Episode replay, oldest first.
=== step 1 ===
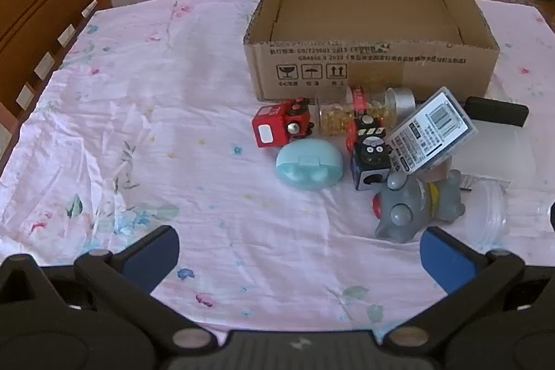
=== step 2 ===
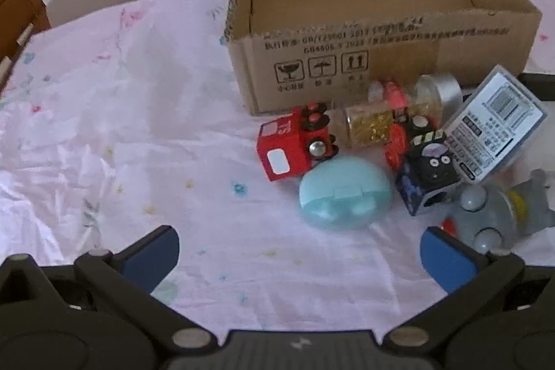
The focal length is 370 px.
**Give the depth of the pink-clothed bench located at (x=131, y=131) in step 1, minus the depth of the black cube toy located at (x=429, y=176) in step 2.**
160 millimetres

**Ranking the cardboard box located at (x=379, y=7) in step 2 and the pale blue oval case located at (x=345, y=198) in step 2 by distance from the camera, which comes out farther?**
The cardboard box

